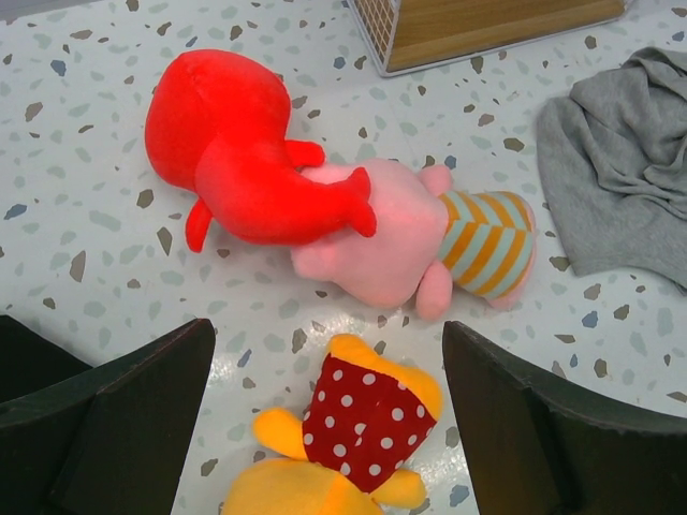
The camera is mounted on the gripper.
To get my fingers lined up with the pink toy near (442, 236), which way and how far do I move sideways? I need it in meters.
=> right by 0.077 meters
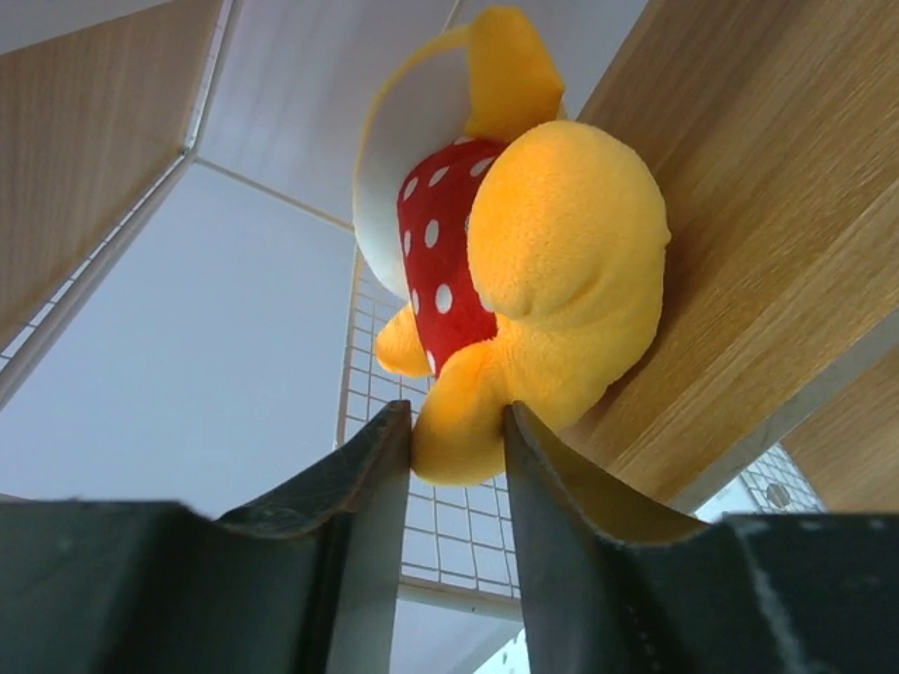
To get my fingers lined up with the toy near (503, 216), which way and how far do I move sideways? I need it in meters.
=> right by 0.011 meters
